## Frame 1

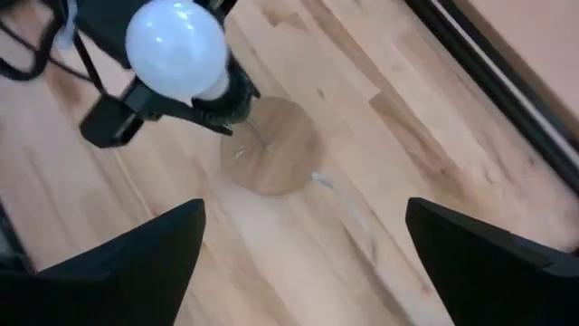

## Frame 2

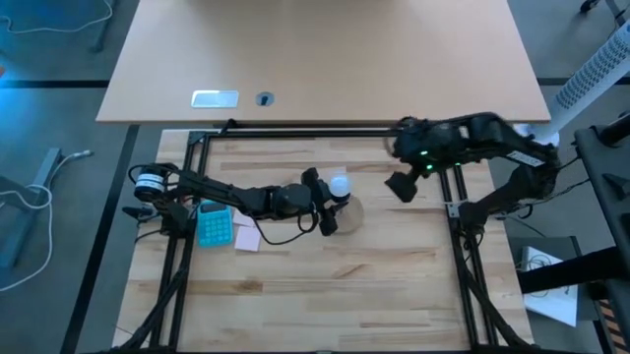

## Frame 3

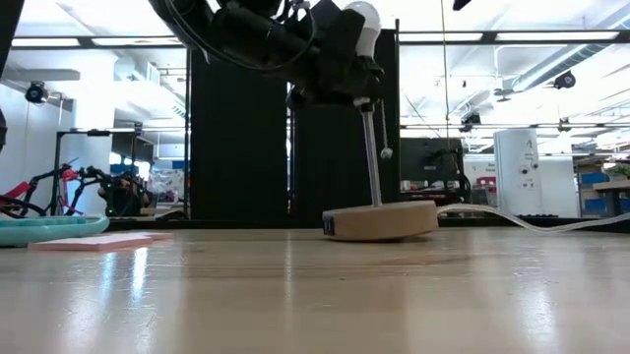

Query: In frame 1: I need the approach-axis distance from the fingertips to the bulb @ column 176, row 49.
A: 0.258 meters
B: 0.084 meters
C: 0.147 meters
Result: B
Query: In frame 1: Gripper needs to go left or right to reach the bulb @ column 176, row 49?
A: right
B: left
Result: B
